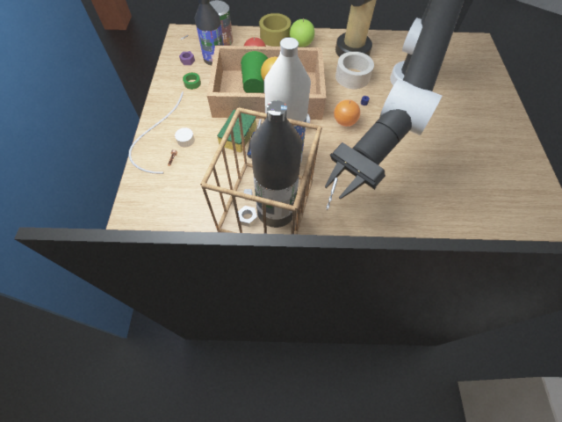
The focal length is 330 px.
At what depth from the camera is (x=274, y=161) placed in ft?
1.73

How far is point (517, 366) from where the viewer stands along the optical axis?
1390mm

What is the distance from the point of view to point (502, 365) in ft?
4.56

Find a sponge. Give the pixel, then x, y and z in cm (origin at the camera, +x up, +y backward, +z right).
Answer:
(248,131), at (20.0, -82.6, -8.3)

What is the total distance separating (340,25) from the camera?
253.0 cm

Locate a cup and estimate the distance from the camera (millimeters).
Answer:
[253,72], 866 millimeters

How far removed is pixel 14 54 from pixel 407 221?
3.326 ft

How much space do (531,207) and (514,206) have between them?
0.04m

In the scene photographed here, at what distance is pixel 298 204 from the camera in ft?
1.79

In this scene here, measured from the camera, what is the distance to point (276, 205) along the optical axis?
1.791 ft

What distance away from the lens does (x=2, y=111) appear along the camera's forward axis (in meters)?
0.76

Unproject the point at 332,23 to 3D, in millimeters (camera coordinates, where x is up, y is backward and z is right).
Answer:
(1455, -2545, 399)

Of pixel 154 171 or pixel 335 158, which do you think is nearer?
pixel 335 158

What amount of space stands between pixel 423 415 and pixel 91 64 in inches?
70.26

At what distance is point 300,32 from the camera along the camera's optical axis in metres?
0.98

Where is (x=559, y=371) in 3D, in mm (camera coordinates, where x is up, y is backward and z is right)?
(-676, -1383, 1176)

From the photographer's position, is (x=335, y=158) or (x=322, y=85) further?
(x=322, y=85)

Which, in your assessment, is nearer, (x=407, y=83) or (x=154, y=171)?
(x=407, y=83)

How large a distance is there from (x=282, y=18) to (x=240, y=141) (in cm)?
51.2

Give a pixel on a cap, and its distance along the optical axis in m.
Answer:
[184,137], 0.824 m
